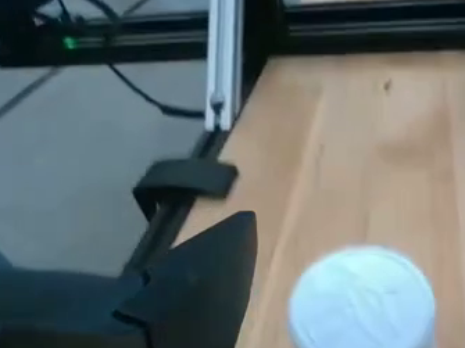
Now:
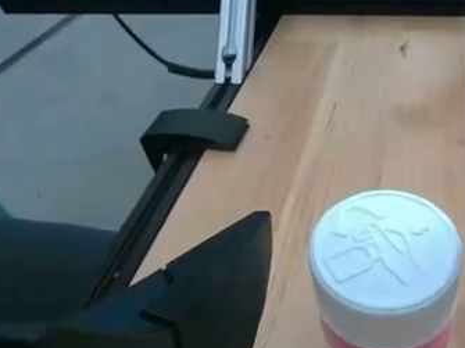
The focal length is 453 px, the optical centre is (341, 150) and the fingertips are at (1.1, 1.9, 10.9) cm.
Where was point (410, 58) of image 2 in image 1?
[393, 96]
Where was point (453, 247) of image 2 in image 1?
[426, 304]
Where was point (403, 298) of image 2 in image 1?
out of view
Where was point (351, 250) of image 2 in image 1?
[329, 311]
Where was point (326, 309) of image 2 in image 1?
out of view
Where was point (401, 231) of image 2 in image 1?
[377, 290]
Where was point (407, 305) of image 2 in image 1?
out of view
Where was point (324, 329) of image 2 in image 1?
out of view
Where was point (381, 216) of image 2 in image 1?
[358, 276]
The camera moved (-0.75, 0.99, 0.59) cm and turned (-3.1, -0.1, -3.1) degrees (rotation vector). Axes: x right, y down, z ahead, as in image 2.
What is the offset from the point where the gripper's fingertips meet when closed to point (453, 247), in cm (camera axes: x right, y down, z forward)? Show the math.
In image 1: (426, 304)
Lens distortion: small
Without the rotation = (426, 304) rotated by (3.1, 0.1, 3.1) degrees = (418, 281)
Shift in x = 418 - 453 = -35 px
Pixels from centre = 418 - 341 = 77 px
Depth = (focal length * move right - pixels from centre * move ahead) / shift = (453 * (-0.75) - 77 * 0.59) / (-35) = (-339.75 - 45.43) / (-35) = -385.18 / (-35) = 11.0 cm
Right of the camera = (x - centre x) * depth / focal length = (453 - 341) * 11.0 / 453 = 2.7 cm
Down from the camera = (y - centre y) * depth / focal length = (247 - 150) * 11.0 / 453 = 2.4 cm
Offset = (right, down, depth) - fingertips = (2.7, 2.4, 11.0) - (1.1, 1.9, 10.9) = (1.6, 0.5, 0.1) cm
Is that point where the fingertips would close? yes
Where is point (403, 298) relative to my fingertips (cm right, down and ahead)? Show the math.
In image 1: out of view, so can't triangulate
Depth by eye ≈ 10.1 cm
Right of the camera = (x - centre x) * depth / focal length = (403 - 341) * 10.1 / 453 = 1.4 cm
Down from the camera = (y - centre y) * depth / focal length = (298 - 150) * 10.1 / 453 = 3.3 cm
Offset = (right, down, depth) - fingertips = (1.4, 3.3, 10.1) - (1.1, 1.9, 10.9) = (0.3, 1.4, -0.8) cm
Is that point where the fingertips would close? maybe
